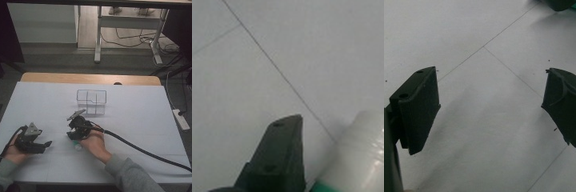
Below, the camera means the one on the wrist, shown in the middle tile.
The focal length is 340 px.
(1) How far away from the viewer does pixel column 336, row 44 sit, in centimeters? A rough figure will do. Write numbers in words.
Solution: Thirteen centimetres.
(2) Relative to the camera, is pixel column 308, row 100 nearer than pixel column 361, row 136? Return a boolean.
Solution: False
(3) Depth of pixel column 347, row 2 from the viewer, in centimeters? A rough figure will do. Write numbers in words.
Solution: Fourteen centimetres.
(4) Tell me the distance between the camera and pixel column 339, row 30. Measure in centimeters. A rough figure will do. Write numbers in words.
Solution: Thirteen centimetres.
